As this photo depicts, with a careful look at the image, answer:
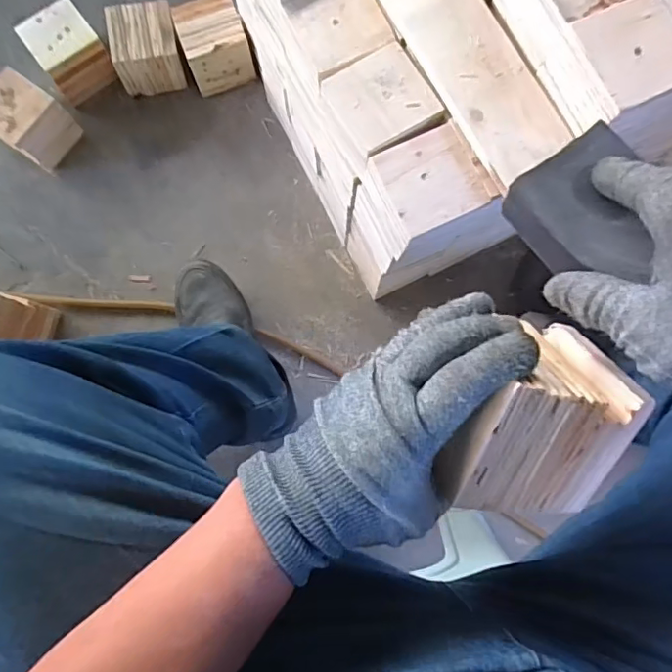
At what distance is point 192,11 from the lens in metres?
0.817

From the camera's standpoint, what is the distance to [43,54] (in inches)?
31.92

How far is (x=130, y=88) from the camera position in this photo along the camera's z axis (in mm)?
865

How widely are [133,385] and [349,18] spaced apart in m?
0.429

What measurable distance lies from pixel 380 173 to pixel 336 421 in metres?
0.304

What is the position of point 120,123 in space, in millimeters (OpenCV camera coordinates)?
(-347, -343, 887)

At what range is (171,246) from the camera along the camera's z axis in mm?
848

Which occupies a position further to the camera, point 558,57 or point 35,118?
point 35,118

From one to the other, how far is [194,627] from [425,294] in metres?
0.629

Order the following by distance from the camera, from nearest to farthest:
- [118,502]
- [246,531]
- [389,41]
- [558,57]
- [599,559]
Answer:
1. [246,531]
2. [118,502]
3. [599,559]
4. [558,57]
5. [389,41]

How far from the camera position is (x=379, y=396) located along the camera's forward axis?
0.301m

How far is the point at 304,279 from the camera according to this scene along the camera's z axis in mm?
832

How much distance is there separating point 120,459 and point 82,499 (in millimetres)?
32

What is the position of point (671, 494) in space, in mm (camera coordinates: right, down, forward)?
(249, 118, 417)

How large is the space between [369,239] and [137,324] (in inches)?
15.13

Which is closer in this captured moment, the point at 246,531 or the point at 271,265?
the point at 246,531

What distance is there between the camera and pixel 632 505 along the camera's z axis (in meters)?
0.435

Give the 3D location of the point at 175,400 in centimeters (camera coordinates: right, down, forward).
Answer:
(-14.6, 5.8, 50.2)

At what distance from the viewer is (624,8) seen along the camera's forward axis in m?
0.486

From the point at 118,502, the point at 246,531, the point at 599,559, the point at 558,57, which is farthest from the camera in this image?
the point at 558,57

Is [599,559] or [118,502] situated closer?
[118,502]

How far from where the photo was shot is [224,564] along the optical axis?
29.3cm

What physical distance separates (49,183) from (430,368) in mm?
807
